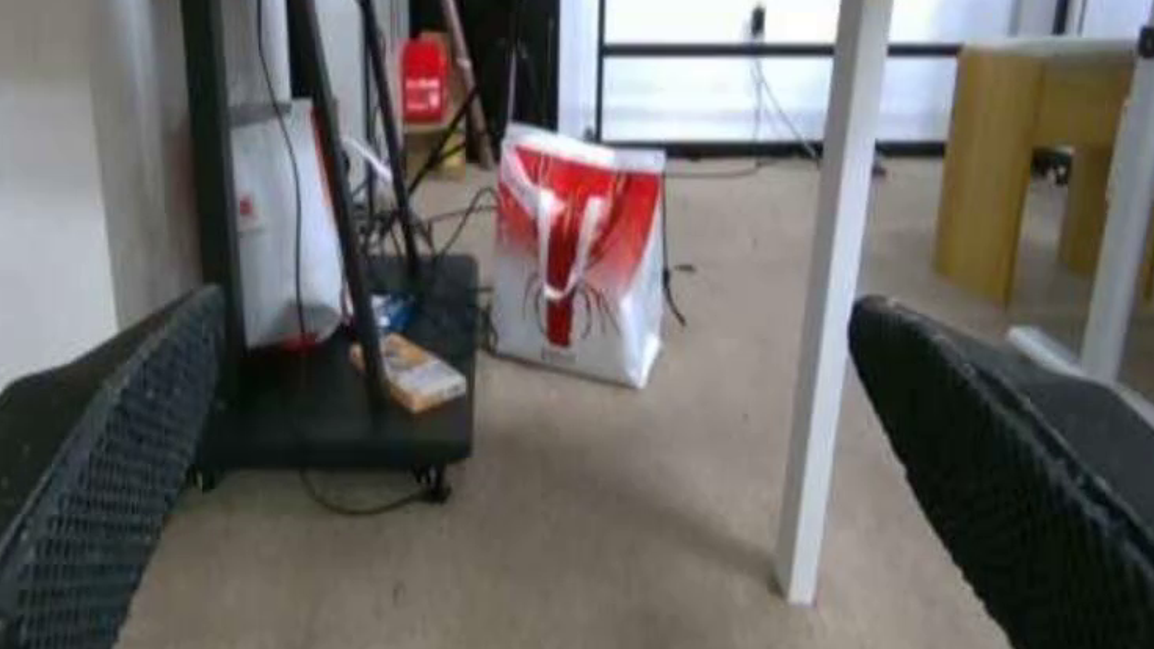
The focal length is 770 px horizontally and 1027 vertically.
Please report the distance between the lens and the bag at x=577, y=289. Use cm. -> Somewhere near 132cm.
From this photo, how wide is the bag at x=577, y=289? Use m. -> About 0.29m, judging by the image.
